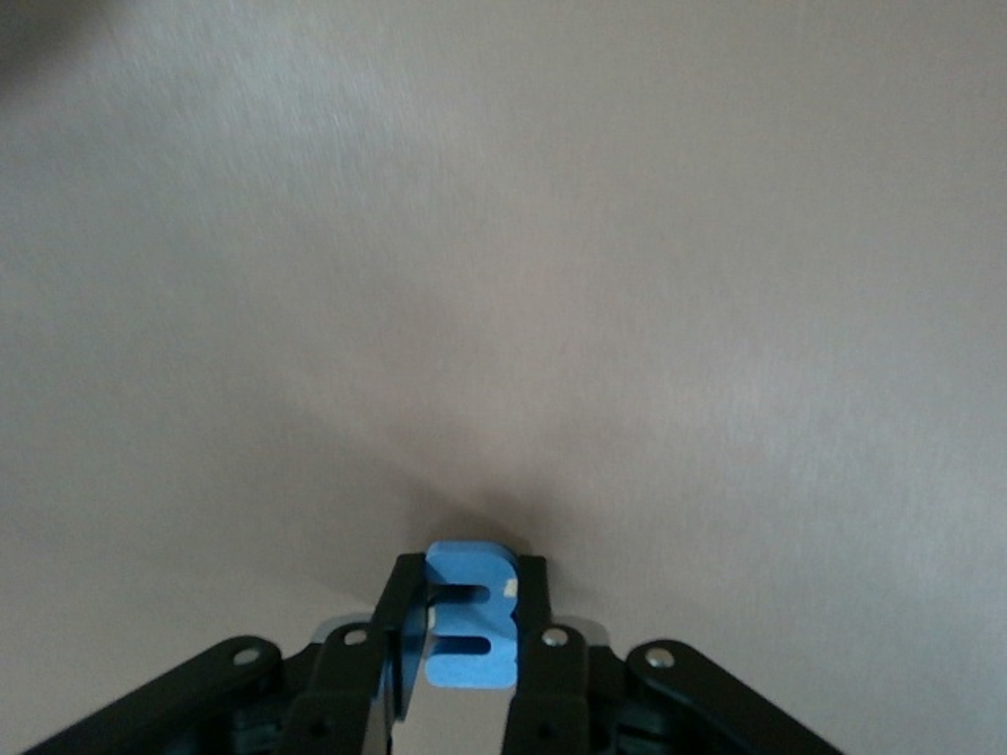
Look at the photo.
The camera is 6.0 in above the tabletop.
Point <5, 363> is 0.0 in above the tabletop.
